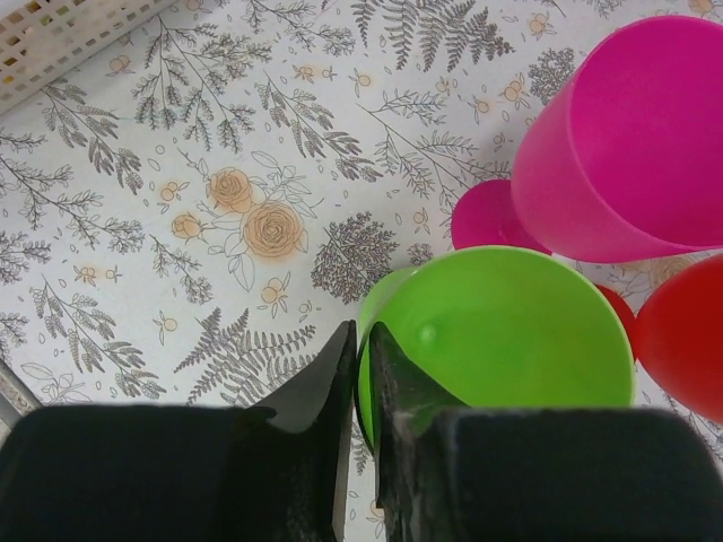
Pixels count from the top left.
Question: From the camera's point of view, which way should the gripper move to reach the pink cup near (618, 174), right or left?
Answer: right

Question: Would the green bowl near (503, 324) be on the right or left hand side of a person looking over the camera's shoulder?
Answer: right

